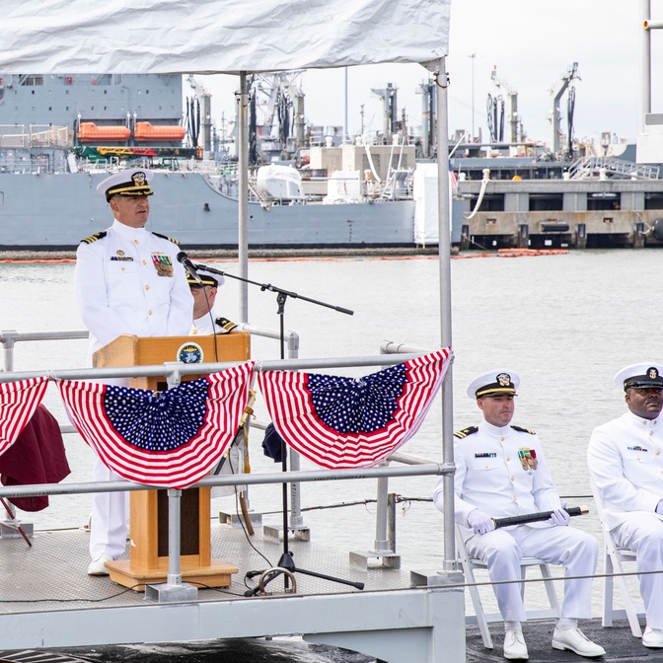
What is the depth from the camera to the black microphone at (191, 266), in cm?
1071.9
